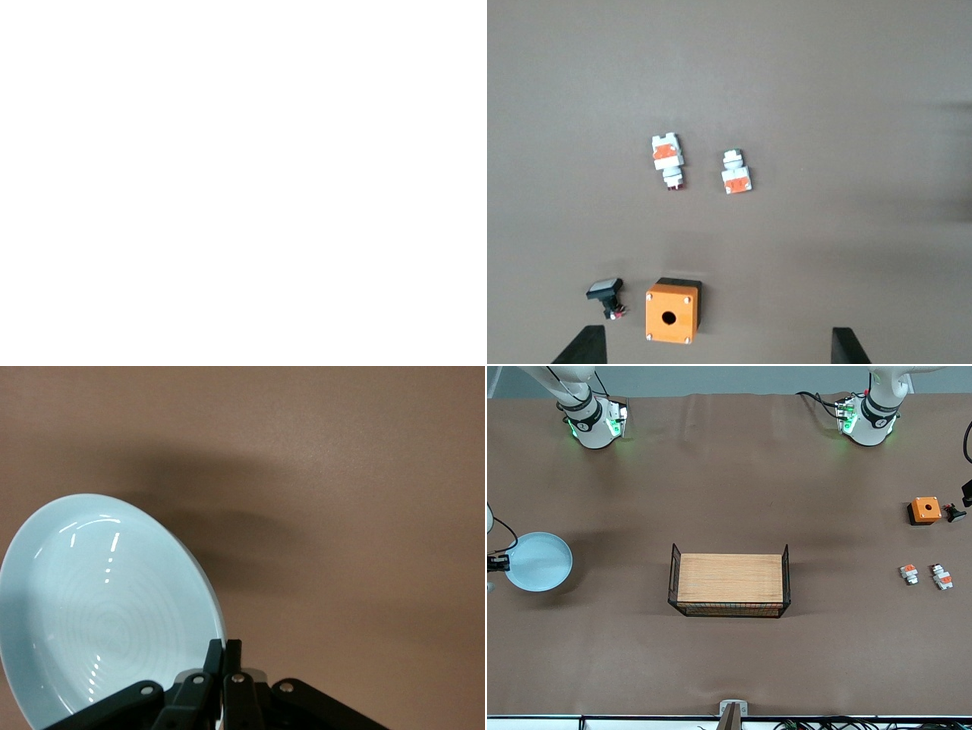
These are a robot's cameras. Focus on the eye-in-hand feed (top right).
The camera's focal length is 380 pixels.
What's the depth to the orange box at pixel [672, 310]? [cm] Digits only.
56

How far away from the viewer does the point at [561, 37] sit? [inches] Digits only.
24

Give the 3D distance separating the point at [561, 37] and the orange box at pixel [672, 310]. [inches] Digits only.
18

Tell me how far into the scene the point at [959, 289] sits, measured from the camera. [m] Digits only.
0.56

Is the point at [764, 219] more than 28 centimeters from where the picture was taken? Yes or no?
Yes

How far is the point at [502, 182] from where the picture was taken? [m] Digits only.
0.64

